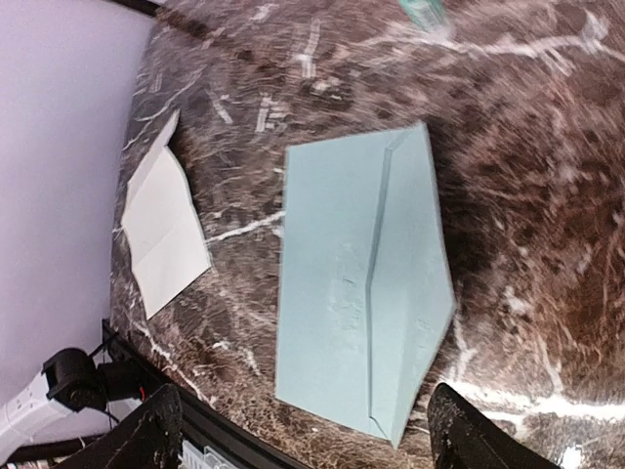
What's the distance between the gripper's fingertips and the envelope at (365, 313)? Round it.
approx. 14 cm
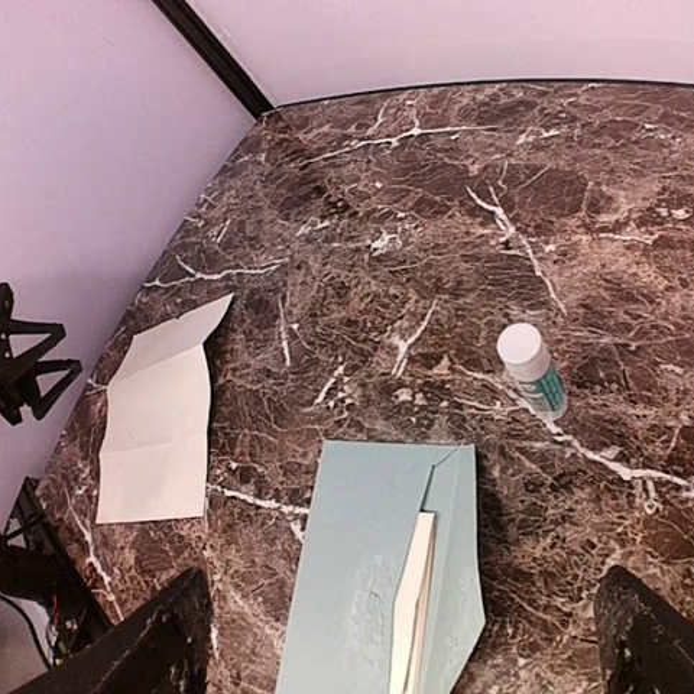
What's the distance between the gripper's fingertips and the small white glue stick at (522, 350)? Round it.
approx. 17 cm
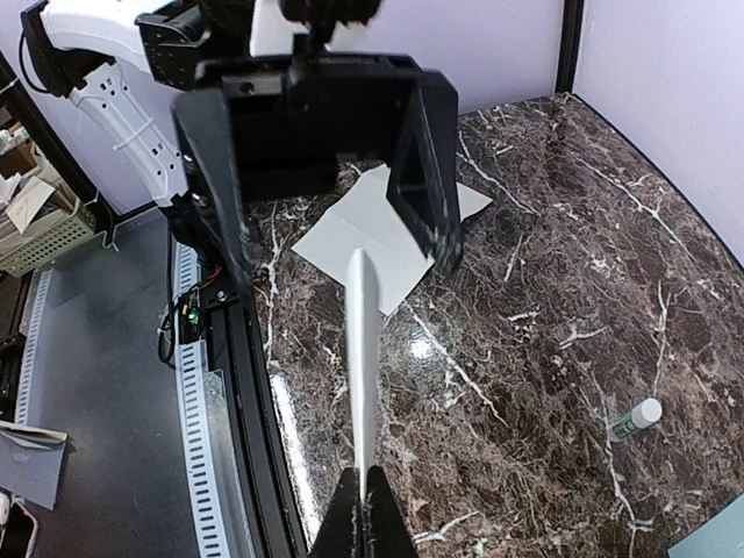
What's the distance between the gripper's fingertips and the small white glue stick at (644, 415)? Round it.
approx. 33 cm
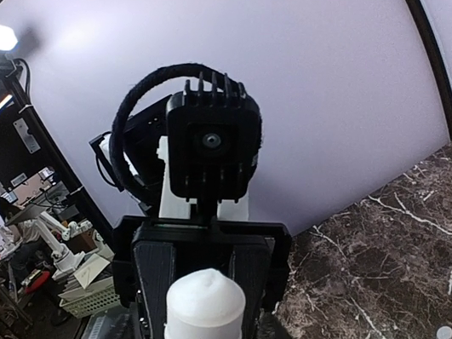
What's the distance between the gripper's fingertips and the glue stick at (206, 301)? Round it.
approx. 3 cm
